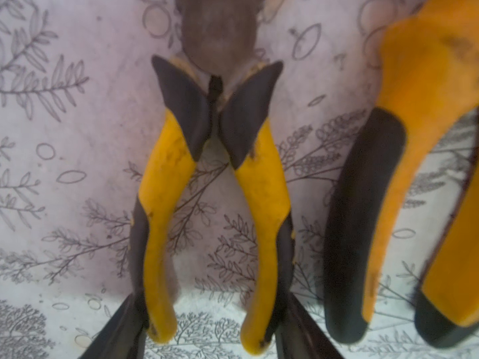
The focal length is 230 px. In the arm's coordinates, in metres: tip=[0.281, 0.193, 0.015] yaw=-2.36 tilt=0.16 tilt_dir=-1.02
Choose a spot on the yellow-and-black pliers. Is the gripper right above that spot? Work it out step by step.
Yellow-and-black pliers: at (447, 49)
Spot straight below the gripper: (208, 298)
Gap right in the image ≈ 0.048 m
Gap up in the image ≈ 0.086 m
Image right, in the arm's axes = (cos(yaw), sin(yaw)) = (cos(-2.36), sin(-2.36)) = (-0.710, -0.704)
Image up, in the arm's axes = (-sin(yaw), cos(yaw)) = (0.704, -0.710)
Move = gap right × image right + gap up × image up = 0.048 × (-0.710, -0.704) + 0.086 × (0.704, -0.710) = (0.026, -0.095) m
New position = tip + move = (0.281, 0.193) + (0.026, -0.095) = (0.307, 0.098) m
Distance to move = √(0.026² + (-0.095)²) = 0.098 m
Lined up (within 0.02 m)? 0.098 ≥ 0.02, so no
